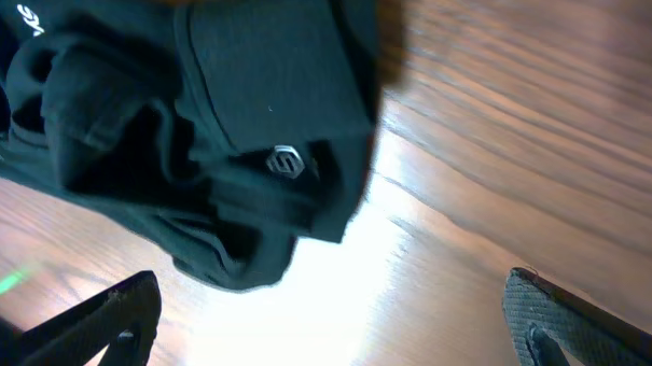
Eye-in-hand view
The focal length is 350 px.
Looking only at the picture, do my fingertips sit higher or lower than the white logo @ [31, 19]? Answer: lower
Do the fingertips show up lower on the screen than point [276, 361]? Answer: no
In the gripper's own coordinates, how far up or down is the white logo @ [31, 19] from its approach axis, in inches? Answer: up 2.7 in
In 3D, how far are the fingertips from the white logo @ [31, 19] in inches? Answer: ~8.3 in
